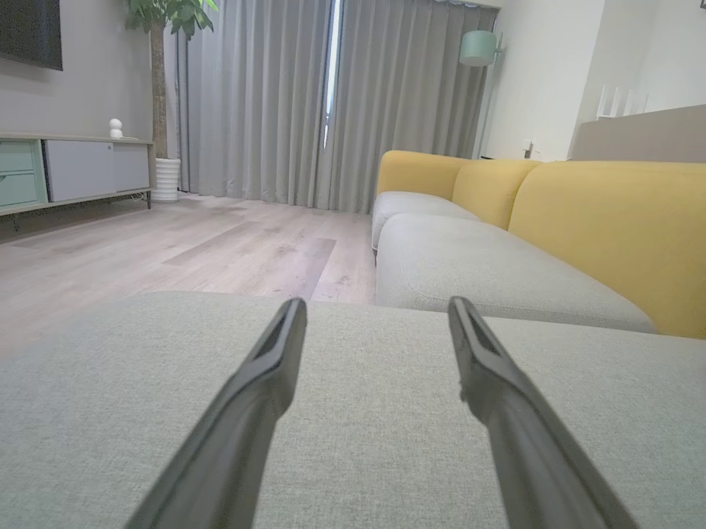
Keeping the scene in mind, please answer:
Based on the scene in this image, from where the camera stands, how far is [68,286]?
1.363m

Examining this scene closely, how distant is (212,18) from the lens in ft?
11.394

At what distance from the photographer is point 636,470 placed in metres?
0.240

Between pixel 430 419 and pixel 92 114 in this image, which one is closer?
pixel 430 419

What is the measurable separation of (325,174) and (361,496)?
3730mm

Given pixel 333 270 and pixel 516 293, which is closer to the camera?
pixel 516 293

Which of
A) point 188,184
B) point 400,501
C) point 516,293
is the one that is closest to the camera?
point 400,501

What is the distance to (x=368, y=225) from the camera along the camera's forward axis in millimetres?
3117

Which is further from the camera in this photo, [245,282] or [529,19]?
[529,19]

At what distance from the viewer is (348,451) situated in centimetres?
24.5

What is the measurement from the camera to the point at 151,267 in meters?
1.622

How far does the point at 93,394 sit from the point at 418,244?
0.850m

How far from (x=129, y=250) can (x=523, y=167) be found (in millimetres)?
1982

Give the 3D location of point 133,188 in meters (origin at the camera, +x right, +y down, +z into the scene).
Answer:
(-1.519, -0.527, 2.580)

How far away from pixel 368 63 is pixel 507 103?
1.425 m

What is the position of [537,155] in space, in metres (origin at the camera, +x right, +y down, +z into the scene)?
(1.127, -0.670, 2.155)

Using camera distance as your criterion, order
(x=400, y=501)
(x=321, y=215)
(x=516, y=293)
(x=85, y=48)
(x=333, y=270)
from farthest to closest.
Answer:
(x=321, y=215) → (x=85, y=48) → (x=333, y=270) → (x=516, y=293) → (x=400, y=501)

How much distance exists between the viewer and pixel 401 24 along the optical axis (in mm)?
3395

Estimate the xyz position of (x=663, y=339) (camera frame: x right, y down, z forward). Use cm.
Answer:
(47.3, 11.3, 50.4)

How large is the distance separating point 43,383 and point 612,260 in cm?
115.5

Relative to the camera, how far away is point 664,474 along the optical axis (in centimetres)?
23.7

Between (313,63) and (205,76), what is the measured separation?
41.64 inches

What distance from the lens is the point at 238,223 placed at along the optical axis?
105.34 inches
